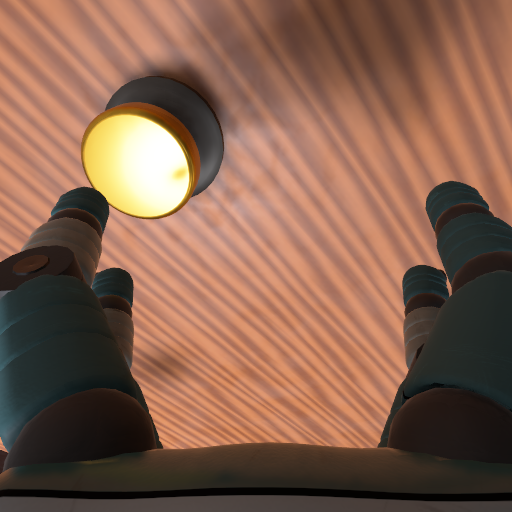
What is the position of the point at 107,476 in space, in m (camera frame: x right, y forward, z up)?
(-0.016, 0.034, -0.024)

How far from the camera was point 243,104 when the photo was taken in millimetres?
222

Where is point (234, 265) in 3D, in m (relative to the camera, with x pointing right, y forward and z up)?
(-0.020, 0.301, -0.009)

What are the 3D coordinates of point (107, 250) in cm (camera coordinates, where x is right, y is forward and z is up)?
(-13.9, 29.5, 0.5)

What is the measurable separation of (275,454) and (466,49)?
0.260 meters

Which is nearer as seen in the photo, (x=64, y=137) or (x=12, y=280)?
(x=12, y=280)

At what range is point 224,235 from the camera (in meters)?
0.282

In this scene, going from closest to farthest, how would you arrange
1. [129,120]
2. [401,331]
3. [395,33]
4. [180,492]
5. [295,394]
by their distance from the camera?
[180,492]
[129,120]
[395,33]
[401,331]
[295,394]

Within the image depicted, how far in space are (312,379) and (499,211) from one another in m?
0.267

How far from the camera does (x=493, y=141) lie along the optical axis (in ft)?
0.758

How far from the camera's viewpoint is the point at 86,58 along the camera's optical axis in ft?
0.688

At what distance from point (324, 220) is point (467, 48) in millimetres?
144

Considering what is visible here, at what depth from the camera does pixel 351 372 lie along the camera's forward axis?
15.15 inches

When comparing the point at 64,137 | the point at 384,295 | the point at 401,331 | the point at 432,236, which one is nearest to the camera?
the point at 64,137

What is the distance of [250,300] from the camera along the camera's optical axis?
32.5 cm

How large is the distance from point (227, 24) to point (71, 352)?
217 mm

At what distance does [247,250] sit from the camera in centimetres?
29.1

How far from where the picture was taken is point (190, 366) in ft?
1.273

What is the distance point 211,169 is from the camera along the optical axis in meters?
0.237

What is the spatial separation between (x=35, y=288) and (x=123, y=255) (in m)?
0.248

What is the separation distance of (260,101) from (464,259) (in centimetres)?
18.6

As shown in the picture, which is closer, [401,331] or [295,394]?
[401,331]

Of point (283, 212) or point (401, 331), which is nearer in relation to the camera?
point (283, 212)
